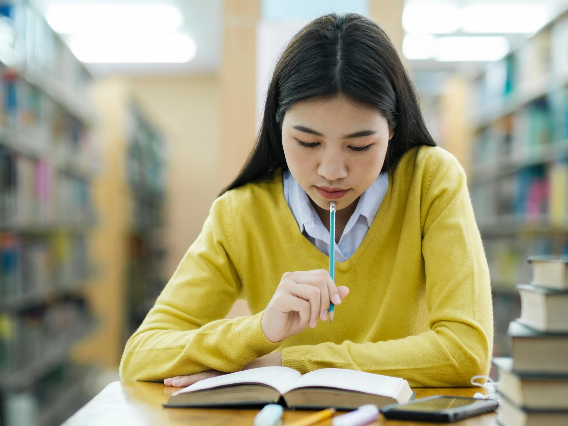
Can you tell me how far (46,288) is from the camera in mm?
3445

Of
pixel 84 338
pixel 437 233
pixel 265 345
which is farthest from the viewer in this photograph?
pixel 84 338

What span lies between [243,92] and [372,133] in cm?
144

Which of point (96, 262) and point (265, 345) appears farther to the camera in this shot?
point (96, 262)

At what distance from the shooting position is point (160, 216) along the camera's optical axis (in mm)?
7486

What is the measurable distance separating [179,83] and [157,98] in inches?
12.8

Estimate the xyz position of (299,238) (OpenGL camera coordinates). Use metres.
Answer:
(0.03, -0.05, -1.21)

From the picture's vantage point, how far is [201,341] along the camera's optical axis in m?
0.98

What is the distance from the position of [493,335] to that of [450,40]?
5.12 m

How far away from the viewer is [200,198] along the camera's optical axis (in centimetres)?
796

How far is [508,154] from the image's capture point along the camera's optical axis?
4253 mm

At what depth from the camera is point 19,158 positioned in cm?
297

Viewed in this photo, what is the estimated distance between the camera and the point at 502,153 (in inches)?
171

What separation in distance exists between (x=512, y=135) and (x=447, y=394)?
141 inches

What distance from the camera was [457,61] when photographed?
6361 millimetres

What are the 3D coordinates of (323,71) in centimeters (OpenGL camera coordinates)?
(6, 22, -102)

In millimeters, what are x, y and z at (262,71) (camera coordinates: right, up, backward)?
(-80, 520, -2370)

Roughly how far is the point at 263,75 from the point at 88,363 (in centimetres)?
306

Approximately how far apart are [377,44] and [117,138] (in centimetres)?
426

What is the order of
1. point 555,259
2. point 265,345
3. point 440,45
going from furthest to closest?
point 440,45 → point 265,345 → point 555,259

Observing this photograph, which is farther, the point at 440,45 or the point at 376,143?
the point at 440,45

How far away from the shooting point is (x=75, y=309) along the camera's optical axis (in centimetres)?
421

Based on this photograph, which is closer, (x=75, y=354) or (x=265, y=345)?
(x=265, y=345)
